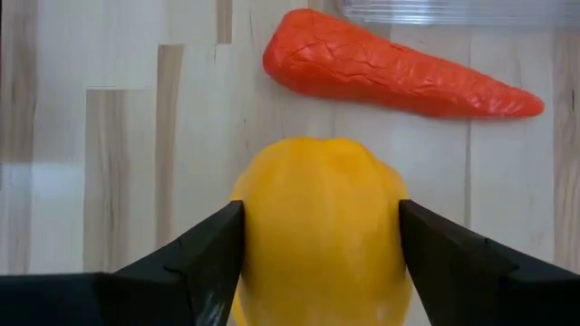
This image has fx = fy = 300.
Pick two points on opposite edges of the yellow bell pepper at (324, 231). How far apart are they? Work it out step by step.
Real span ≈ 4.9 cm
Edge pixels: (246, 231), (398, 231)
Span in pixels = 398 − 246 = 152 px
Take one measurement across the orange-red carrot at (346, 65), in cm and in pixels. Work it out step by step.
Real span ≈ 11.3 cm
Edge pixels: (271, 38), (487, 116)
Span in pixels = √((487 − 271)² + (116 − 38)²) = 230 px
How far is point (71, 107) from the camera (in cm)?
16.7
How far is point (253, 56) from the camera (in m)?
0.16
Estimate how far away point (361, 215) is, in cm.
9.1
